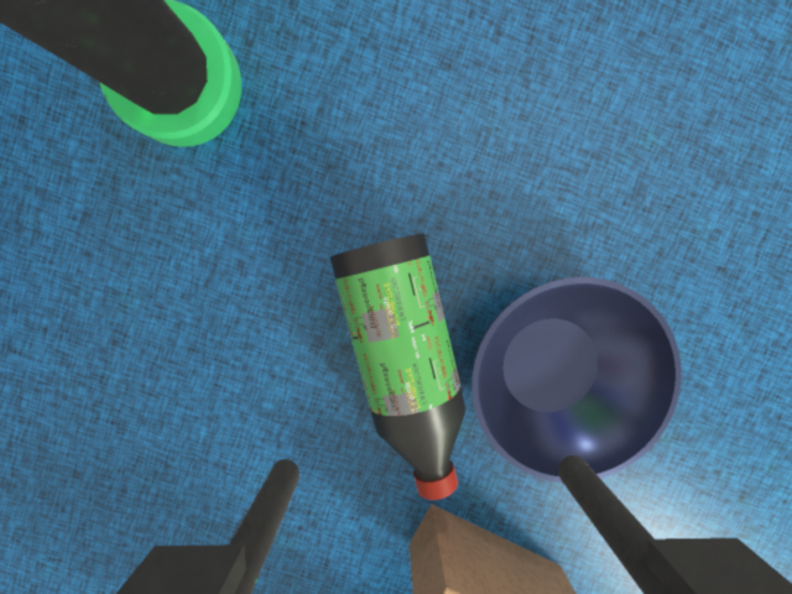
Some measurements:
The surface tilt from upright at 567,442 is 42 deg.
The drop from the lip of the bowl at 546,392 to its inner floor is 3.9 centimeters.
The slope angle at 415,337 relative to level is 17 deg.
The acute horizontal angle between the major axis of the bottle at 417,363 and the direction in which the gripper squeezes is 77 deg.
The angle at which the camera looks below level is 84 deg.
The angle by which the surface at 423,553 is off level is 90 deg.
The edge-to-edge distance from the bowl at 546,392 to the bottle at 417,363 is 0.6 centimeters.
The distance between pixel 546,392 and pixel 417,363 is 12.8 centimeters.
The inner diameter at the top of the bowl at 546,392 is 13.5 centimeters.
